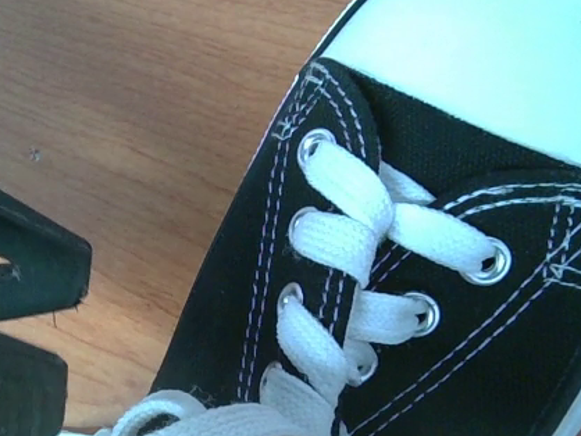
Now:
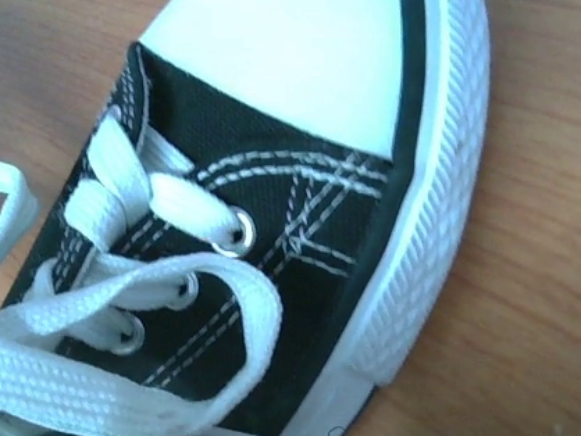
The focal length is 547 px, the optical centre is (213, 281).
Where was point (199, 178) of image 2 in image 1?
[446, 207]
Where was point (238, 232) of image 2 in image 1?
[488, 260]
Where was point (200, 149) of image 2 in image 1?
[437, 177]
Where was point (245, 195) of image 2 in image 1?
[501, 224]
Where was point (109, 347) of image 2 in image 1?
[351, 380]
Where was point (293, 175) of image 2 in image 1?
[556, 205]
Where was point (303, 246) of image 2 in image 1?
[565, 271]
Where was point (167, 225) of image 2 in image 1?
[407, 255]
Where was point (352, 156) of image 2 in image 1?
out of view
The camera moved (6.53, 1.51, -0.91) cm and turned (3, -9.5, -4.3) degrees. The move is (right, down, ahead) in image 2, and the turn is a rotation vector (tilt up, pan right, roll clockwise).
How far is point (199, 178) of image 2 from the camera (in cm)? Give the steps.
In image 1: (446, 207)
Lens distortion: small
With the camera's turn undone = (446, 207) rotated by (-3, 9.5, 4.3) degrees = (565, 253)
Shift in x = 565 - 199 = 366 px
Pixels from centre = 565 - 213 = 352 px
Depth = (focal length * move right - pixels from centre * move ahead) / shift = (547 * 6.53 - 352 * (-0.91)) / 366 = (3571.91 - (-320.32)) / 366 = 3892.23 / 366 = 10.6 cm
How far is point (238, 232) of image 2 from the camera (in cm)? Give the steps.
In image 1: (488, 260)
Lens distortion: small
With the camera's turn undone = (488, 260) rotated by (-3, 9.5, 4.3) degrees = (613, 315)
Shift in x = 613 - 238 = 375 px
Pixels from centre = 613 - 213 = 400 px
Depth = (focal length * move right - pixels from centre * move ahead) / shift = (547 * 6.53 - 400 * (-0.91)) / 375 = (3571.91 - (-364)) / 375 = 3935.91 / 375 = 10.5 cm
